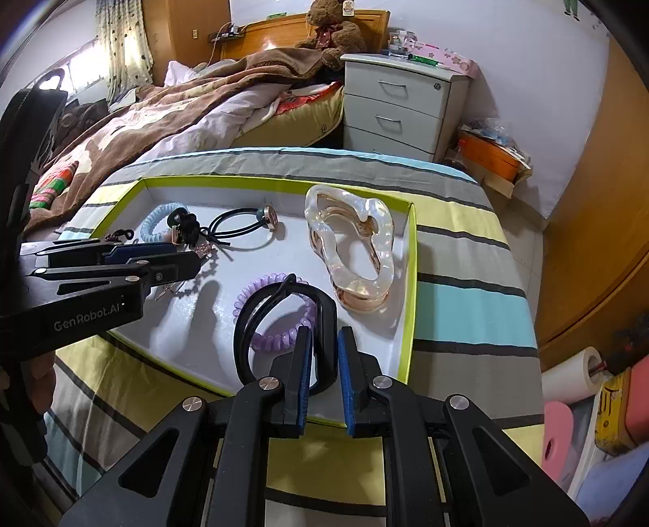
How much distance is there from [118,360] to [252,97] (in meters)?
0.78

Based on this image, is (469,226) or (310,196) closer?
(310,196)

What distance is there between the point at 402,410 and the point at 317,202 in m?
0.13

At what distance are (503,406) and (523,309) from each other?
0.08 m

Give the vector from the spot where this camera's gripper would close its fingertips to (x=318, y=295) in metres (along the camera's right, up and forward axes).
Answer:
(-0.003, 0.024, 0.001)

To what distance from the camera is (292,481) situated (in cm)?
9.5

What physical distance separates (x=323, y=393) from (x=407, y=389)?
0.210ft

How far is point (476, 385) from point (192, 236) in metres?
0.23

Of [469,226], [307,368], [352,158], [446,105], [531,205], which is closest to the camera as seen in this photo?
[307,368]

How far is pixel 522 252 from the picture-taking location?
83.3cm

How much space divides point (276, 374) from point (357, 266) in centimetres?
10.4

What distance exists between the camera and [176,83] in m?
1.15

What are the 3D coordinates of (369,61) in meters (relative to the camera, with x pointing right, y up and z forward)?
(0.158, 0.709, 0.605)

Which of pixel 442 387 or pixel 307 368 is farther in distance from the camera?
pixel 442 387

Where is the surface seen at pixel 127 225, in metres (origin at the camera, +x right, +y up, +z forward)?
(-0.207, 0.050, 0.202)

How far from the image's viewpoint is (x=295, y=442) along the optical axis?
109 mm

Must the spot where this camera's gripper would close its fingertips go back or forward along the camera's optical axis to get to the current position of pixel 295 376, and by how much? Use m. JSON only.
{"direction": "back", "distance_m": 0.047}

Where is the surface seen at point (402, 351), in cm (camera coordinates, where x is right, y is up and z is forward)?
(3.9, -3.9, 11.3)

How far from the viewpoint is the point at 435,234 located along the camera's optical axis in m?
0.20

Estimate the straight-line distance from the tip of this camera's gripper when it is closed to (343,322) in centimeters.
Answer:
2.4

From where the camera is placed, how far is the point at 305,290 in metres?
0.13

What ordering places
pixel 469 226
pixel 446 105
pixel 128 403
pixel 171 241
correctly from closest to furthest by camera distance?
1. pixel 128 403
2. pixel 171 241
3. pixel 469 226
4. pixel 446 105

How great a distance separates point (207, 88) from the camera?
77.5cm

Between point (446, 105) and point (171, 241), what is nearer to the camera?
point (171, 241)

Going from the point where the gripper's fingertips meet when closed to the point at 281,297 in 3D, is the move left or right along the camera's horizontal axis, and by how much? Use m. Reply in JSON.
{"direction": "left", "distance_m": 0.023}

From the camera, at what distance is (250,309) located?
127 mm

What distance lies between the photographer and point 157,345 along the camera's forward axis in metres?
0.14
